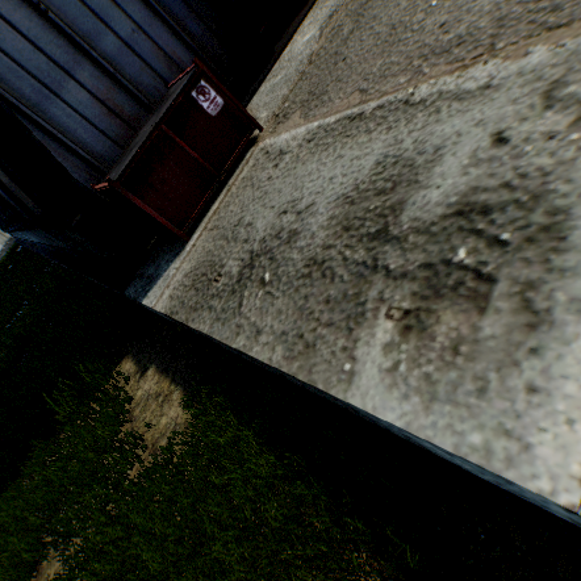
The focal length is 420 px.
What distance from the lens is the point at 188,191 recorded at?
536cm

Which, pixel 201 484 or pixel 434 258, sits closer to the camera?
pixel 434 258

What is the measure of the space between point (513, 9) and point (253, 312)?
3.01m

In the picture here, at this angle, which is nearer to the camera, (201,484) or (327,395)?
(327,395)

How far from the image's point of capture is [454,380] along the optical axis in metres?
1.98

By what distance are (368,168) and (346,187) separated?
22 cm

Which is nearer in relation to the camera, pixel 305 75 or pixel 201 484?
pixel 201 484

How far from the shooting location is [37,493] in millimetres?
5849

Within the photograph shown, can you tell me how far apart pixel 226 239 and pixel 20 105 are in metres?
3.67

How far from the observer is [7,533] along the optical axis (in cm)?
552

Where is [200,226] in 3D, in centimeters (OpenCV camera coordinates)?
(-120, -84, 544)

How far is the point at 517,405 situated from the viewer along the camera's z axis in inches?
69.0

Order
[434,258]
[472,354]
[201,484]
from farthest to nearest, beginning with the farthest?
[201,484] → [434,258] → [472,354]

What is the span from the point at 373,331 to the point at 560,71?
1.89 m

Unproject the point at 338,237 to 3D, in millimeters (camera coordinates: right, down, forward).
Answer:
(349, -404, 3205)

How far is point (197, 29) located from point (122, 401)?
597 cm

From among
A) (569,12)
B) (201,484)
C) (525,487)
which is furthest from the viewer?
(201,484)

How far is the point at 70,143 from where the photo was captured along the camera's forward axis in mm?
5870

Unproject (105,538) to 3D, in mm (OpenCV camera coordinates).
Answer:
(-1820, 2426, 4000)

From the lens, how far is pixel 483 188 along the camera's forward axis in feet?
8.22

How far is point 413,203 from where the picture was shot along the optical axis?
284 cm

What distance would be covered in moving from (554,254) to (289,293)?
1.73 metres

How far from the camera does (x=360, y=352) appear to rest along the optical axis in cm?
244
